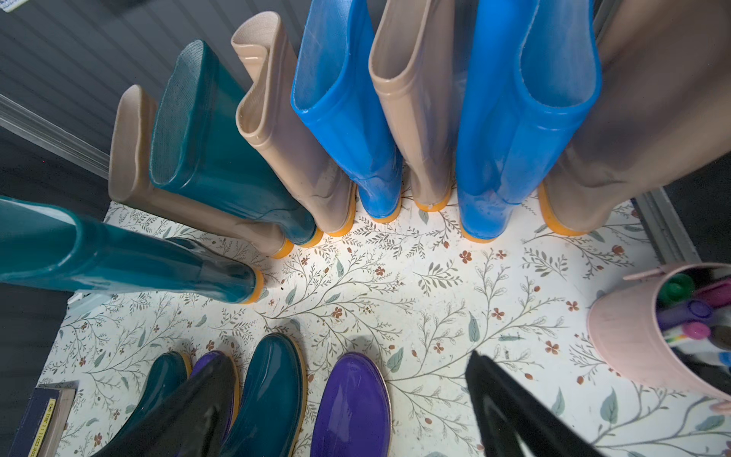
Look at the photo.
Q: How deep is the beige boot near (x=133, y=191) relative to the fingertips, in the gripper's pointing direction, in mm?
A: 157
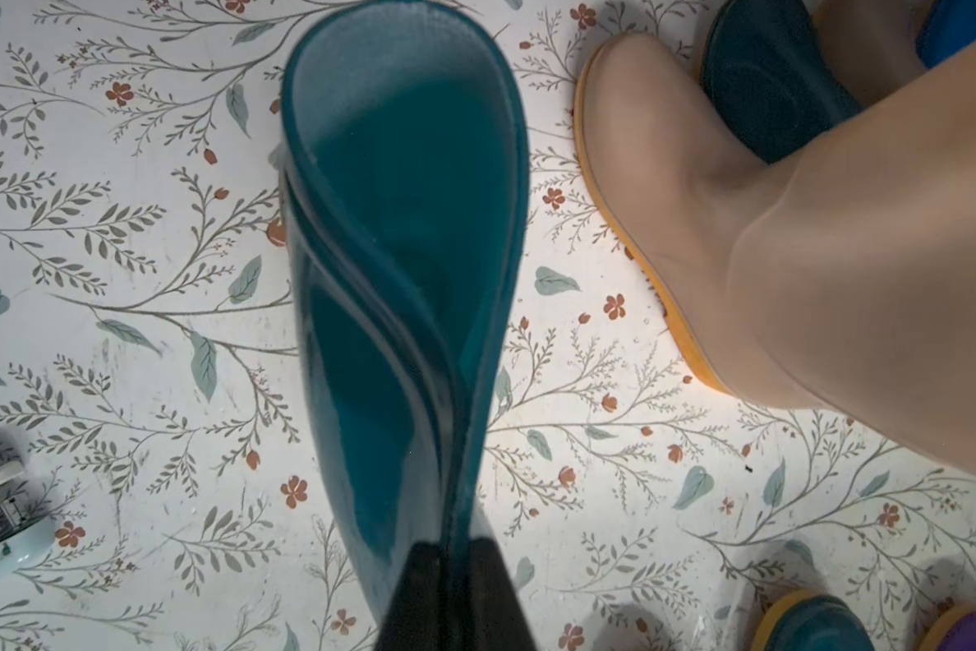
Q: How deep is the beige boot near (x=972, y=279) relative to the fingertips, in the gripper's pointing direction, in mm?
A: 96
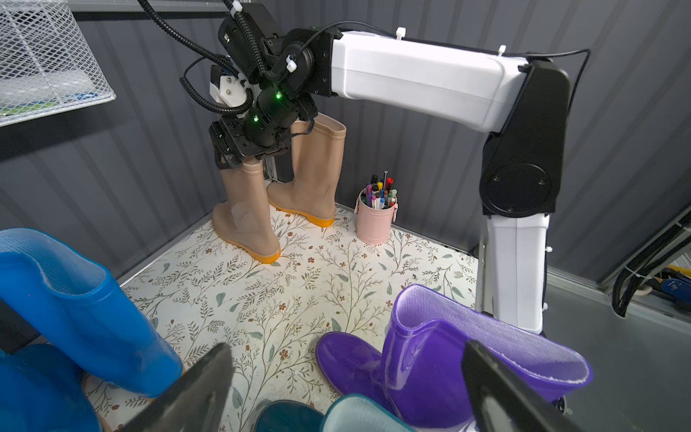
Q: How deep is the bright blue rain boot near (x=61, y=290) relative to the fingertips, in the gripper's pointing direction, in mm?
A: 111
